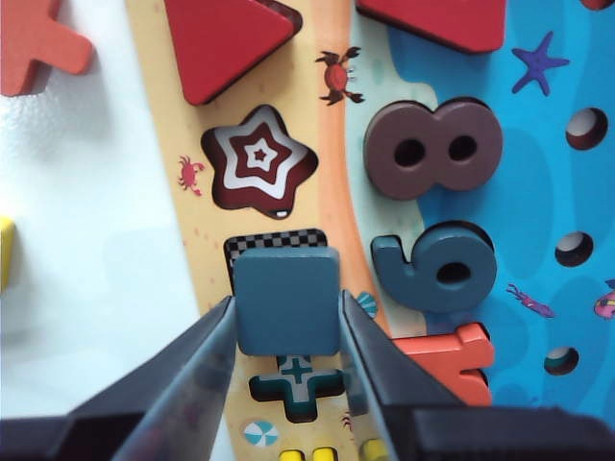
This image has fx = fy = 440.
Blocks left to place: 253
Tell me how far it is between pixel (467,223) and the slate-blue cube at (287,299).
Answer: 2.6 inches
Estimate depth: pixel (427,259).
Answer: 5.6 inches
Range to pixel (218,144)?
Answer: 5.5 inches
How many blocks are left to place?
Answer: There are 253 blocks left to place.
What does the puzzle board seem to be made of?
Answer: The puzzle board seems to be made of painted wood.
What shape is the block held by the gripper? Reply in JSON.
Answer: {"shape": "square"}
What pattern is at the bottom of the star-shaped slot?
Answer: It has white and dark red star outlines nested inside each other.
